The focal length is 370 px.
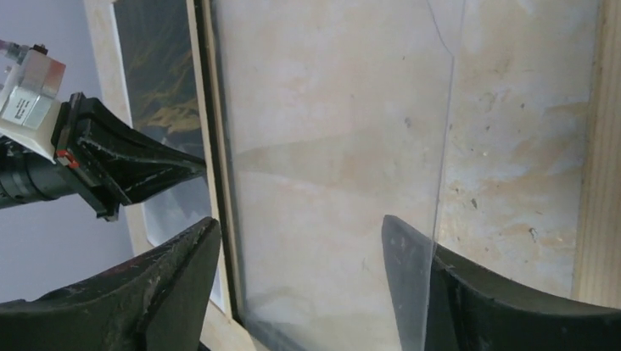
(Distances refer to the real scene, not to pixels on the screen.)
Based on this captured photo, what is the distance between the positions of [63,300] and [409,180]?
7.17 inches

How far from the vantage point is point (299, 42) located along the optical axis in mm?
264

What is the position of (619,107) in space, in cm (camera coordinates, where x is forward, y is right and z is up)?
(13.6, 11.7, 2.6)

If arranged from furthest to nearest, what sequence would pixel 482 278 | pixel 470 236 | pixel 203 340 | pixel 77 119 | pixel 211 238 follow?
pixel 203 340 > pixel 77 119 > pixel 470 236 > pixel 211 238 > pixel 482 278

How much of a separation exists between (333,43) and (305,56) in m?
0.029

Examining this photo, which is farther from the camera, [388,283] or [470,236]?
[388,283]

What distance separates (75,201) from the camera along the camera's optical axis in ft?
2.531

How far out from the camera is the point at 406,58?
0.201 m

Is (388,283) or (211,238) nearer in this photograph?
(211,238)

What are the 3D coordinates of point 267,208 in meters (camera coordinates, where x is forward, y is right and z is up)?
(0.341, -0.040, -0.030)

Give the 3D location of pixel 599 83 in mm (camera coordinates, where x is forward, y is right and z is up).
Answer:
(139, 112, 36)

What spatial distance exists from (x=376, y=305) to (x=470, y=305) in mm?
194

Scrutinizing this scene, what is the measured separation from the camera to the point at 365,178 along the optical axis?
0.792 feet

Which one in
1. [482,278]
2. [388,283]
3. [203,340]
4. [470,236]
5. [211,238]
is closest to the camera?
[482,278]

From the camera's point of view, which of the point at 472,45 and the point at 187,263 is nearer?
the point at 187,263

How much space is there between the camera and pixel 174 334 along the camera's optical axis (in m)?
0.100

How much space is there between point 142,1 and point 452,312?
533mm

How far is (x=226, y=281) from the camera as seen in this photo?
42.3 cm

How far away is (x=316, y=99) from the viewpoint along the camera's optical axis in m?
0.262

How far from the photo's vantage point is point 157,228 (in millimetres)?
606

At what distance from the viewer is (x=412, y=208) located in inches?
8.54

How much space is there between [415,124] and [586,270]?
0.104 m

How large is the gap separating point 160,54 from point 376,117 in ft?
1.138
